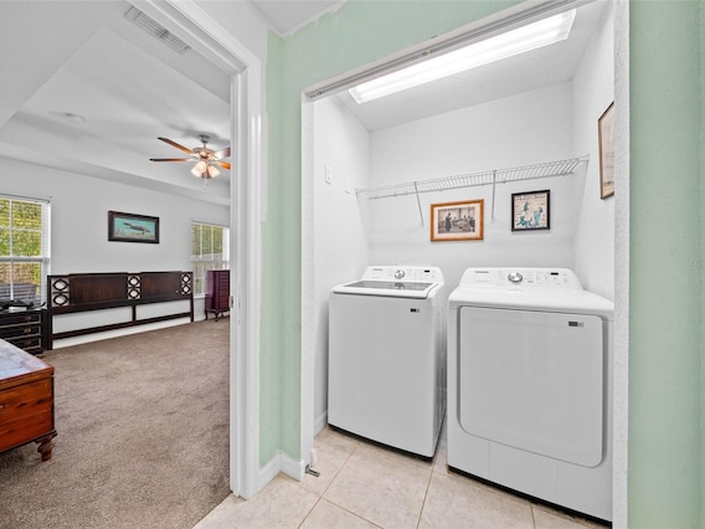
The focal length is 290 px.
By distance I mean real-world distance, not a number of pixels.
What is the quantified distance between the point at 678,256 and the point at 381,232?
6.28 feet

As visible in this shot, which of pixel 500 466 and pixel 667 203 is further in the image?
pixel 500 466

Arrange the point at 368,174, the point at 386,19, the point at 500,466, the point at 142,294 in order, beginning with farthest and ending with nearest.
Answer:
the point at 142,294 > the point at 368,174 > the point at 500,466 > the point at 386,19

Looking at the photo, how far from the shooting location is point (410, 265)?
8.29 ft

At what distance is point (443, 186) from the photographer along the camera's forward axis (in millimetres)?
2446

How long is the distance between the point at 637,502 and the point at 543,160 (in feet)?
6.53

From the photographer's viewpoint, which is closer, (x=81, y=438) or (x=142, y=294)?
(x=81, y=438)

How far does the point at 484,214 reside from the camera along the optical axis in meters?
2.33

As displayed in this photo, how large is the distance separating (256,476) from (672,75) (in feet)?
6.88

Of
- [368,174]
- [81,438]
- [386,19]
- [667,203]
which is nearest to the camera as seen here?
[667,203]

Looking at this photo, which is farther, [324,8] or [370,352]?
[370,352]

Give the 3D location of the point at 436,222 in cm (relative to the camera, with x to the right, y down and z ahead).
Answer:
(68, -34, 246)

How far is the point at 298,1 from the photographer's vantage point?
132cm

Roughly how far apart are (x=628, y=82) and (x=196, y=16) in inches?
57.3

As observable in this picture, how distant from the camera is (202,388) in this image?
8.24 ft

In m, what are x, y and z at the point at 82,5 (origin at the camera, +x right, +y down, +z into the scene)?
(-1.29, -1.24, 1.31)

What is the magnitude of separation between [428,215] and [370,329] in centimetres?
120

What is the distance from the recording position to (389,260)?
2.61m

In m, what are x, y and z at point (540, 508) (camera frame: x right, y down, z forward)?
(0.85, 1.12, 1.38)

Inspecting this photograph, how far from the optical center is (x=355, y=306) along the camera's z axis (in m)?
1.81

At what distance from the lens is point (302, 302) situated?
1454 mm

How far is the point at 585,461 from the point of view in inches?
52.1

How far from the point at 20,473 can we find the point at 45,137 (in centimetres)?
347
